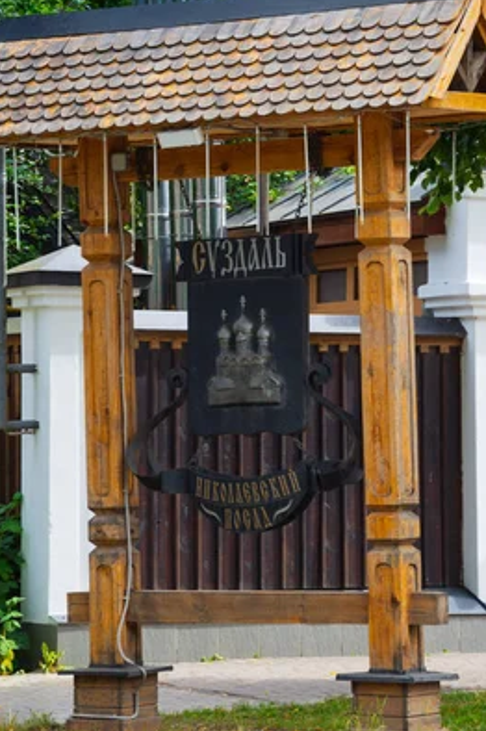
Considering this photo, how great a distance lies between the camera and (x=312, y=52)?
9.40 metres

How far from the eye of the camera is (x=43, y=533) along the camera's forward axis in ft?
41.7

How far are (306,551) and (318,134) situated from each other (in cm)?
449

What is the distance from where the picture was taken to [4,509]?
42.6ft

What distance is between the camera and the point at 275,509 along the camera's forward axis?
9588mm

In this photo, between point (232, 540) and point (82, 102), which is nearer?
point (82, 102)

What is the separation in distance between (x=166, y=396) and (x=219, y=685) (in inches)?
84.6

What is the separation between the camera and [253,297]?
975cm

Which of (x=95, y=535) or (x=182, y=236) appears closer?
(x=95, y=535)

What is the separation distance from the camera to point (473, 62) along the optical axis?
380 inches

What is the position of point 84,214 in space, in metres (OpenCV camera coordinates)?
(-0.81, -0.77, 10.07)

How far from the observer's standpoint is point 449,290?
1400cm

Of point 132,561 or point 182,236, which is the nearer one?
point 132,561

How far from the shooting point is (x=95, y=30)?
10.1 metres

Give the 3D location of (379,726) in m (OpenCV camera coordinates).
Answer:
(0.63, 1.68, 9.21)

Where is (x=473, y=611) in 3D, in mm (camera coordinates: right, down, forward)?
(1612, 1715, 13811)

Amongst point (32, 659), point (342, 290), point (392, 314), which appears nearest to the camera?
point (392, 314)

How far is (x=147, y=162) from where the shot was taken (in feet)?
33.5

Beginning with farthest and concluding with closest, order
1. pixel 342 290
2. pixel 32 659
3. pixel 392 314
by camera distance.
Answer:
pixel 342 290 → pixel 32 659 → pixel 392 314

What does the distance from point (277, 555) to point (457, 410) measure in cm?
168

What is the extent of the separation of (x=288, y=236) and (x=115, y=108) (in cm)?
105

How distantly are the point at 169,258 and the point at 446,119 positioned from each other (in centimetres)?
991

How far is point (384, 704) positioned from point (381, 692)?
6cm
